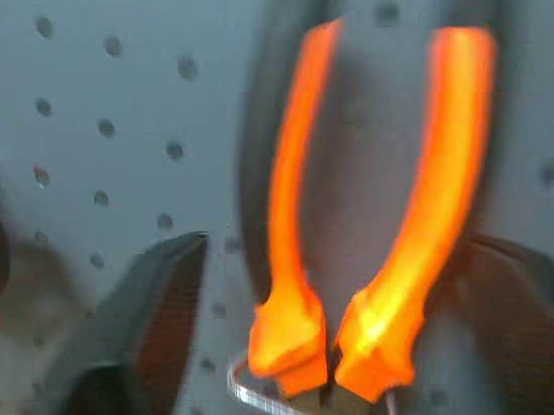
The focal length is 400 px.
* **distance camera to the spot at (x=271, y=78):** 9.0 centimetres
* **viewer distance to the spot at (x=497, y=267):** 7.9 centimetres
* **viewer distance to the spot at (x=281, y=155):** 9.0 centimetres
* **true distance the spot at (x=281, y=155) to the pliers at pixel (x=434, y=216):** 3.6 centimetres
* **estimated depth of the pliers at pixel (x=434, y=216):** 8.4 centimetres
